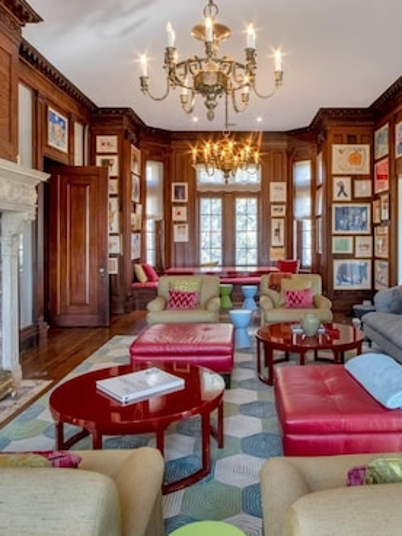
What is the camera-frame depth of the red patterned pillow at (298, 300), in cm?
536.7
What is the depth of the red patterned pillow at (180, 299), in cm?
536.7
